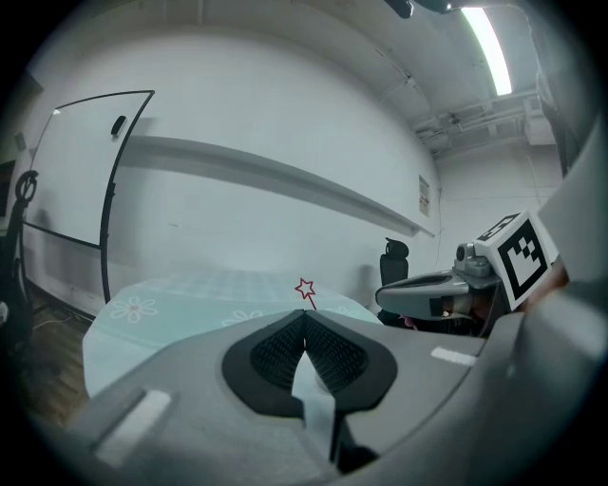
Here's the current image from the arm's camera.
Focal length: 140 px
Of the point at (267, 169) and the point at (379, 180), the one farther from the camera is the point at (379, 180).
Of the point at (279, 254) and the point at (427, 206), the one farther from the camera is the point at (427, 206).
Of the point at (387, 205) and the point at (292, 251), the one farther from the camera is the point at (387, 205).
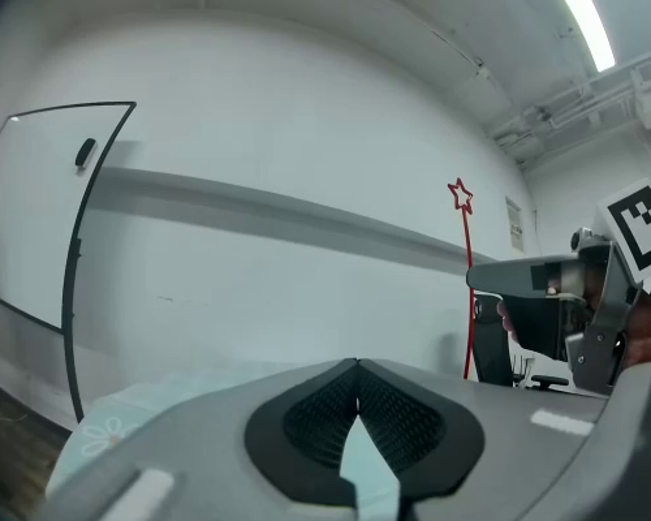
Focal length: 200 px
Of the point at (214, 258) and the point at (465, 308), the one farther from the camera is the point at (465, 308).
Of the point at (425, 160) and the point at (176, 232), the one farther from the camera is the point at (425, 160).
